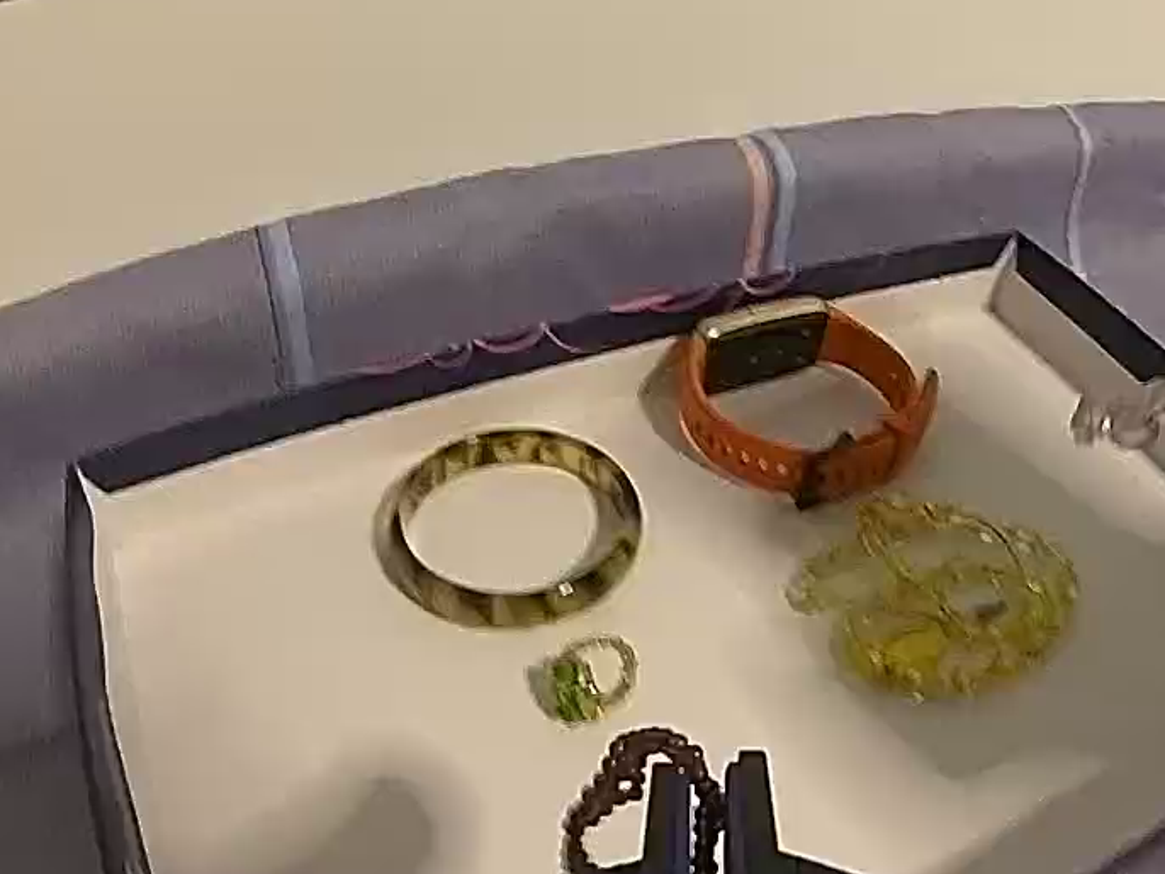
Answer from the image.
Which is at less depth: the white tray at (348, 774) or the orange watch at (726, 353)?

the white tray

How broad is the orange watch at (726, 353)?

roughly 6.9 cm

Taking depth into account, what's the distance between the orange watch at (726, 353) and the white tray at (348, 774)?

roughly 15.5 cm

